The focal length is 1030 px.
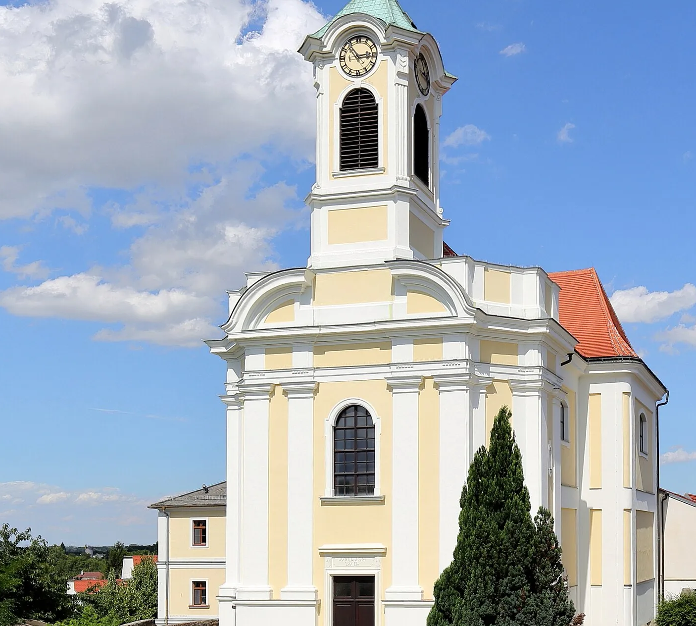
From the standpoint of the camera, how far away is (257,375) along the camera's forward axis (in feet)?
86.4

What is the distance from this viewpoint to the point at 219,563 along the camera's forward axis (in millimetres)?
42022

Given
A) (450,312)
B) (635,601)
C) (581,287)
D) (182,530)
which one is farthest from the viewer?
(182,530)

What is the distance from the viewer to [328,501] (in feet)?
82.6

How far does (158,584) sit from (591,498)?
69.3 ft

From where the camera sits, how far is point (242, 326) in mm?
26581

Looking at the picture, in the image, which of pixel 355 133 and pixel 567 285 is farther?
pixel 567 285

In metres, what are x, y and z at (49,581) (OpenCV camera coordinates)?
(-6.30, 5.68, 22.09)

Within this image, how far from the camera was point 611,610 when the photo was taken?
2979 cm

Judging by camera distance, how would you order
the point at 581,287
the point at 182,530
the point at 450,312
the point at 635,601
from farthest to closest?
the point at 182,530, the point at 581,287, the point at 635,601, the point at 450,312

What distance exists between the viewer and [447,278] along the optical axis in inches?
981

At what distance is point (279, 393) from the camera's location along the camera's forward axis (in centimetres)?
2617

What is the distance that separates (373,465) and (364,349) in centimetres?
286

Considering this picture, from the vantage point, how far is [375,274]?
26.0 meters

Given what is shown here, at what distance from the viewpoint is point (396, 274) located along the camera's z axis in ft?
84.3

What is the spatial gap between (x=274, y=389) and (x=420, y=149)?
26.3ft

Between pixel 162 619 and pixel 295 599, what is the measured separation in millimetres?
19305

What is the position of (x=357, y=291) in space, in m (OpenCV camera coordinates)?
(0.24, -0.53, 26.06)

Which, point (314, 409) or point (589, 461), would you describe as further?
point (589, 461)

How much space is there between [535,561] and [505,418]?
2000 mm

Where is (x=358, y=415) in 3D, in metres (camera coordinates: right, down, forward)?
(0.25, 2.54, 25.51)

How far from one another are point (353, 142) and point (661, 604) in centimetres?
1794

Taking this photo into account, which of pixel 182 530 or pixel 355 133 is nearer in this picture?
pixel 355 133
